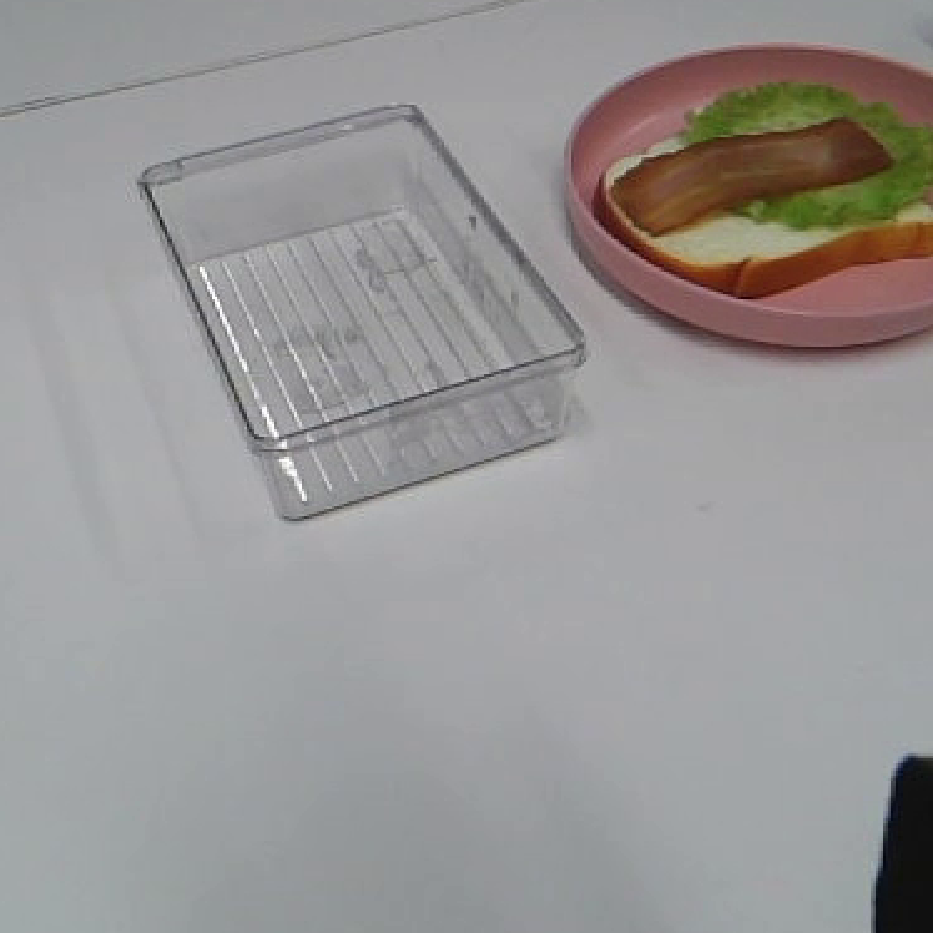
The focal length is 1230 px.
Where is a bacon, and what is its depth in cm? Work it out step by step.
Position in the image: (714, 175)
Endpoints: (620, 204), (872, 135)
Apparent size = √((872 − 620)² + (204 − 135)²) = 261 px
Physical size ≈ 12.6 cm
Distance from the camera = focal length × physical size ÷ apparent size = 1230 × 12.6 ÷ 261 = 59.4 cm
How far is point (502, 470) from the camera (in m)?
0.491
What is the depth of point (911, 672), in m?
0.422
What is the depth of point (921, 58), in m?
0.678
